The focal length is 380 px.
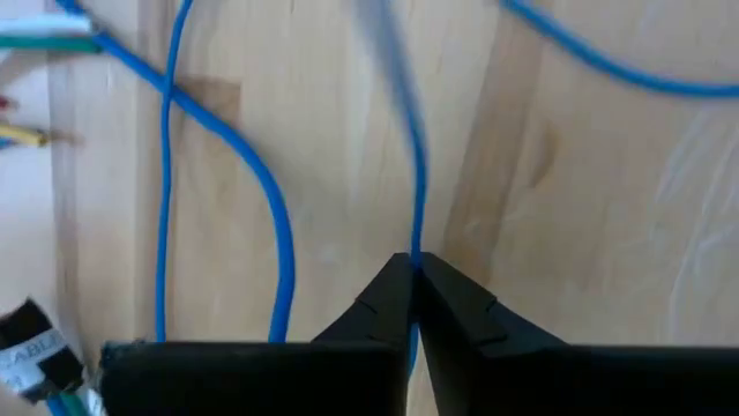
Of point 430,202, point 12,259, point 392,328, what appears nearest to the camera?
point 392,328

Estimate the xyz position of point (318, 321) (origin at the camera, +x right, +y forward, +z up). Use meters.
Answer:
(-0.018, 0.124, -0.037)

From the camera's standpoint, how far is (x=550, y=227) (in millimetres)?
99

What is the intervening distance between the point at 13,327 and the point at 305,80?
0.489ft

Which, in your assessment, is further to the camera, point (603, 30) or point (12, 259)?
point (12, 259)

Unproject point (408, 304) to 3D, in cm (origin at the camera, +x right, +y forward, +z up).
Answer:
(0.7, 7.5, -1.9)

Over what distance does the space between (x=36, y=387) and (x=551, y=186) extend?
7.82 inches

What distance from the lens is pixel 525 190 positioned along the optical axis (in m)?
0.099

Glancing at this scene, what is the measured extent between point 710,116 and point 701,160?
0.033 feet

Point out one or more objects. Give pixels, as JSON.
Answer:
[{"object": "cord", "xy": [415, 236]}]

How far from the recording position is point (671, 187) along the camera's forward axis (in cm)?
9.0

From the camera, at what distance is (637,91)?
0.290 ft

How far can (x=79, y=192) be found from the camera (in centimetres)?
14.5

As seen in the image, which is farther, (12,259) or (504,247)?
(12,259)

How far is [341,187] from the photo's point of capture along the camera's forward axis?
11.4 centimetres

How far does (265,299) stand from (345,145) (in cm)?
6.1

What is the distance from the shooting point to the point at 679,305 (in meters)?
0.093

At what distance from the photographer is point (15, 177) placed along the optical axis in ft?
0.506
